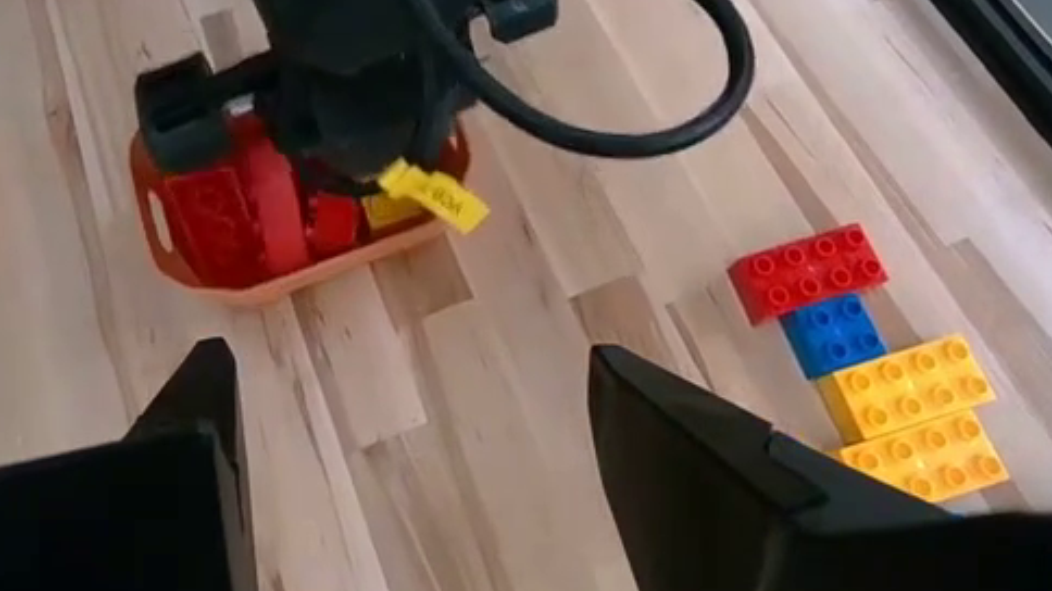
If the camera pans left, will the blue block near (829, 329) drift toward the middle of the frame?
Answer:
No
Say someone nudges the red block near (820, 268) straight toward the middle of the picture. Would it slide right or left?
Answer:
Left
